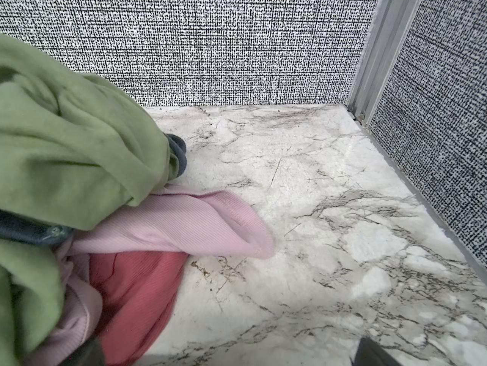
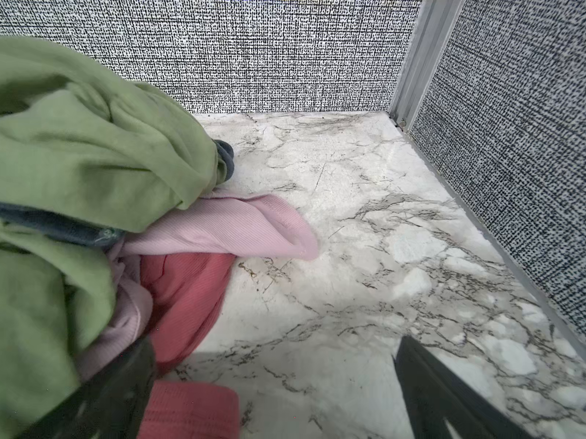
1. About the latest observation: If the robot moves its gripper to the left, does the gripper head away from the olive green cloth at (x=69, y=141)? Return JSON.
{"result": false}
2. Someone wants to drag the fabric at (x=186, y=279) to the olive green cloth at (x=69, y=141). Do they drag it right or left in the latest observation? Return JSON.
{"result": "left"}
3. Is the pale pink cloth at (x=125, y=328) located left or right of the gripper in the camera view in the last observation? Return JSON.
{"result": "left"}
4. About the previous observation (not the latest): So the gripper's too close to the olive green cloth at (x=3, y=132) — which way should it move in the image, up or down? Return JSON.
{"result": "down"}
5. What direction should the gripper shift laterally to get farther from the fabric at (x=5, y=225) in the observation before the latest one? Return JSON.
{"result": "right"}
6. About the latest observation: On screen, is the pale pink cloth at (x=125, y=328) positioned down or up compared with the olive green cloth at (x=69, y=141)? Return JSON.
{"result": "down"}
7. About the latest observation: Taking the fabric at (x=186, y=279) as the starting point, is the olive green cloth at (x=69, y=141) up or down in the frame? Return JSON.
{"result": "up"}
